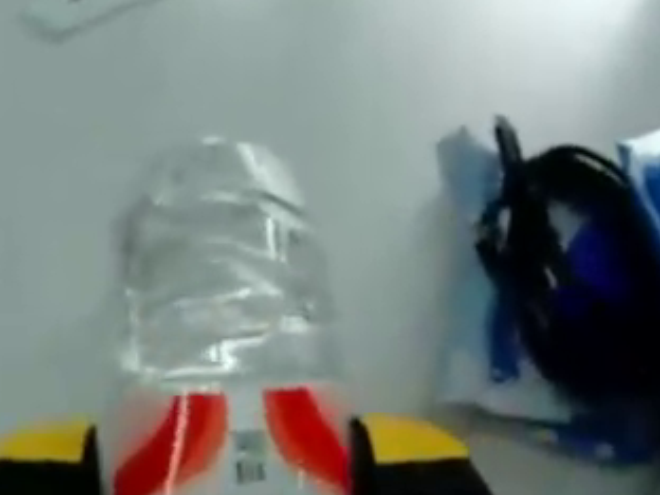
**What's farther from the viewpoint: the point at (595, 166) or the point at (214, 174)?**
point at (595, 166)

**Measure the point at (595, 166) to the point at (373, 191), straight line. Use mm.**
96

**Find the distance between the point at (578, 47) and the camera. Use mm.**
295

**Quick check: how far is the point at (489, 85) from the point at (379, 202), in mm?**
119

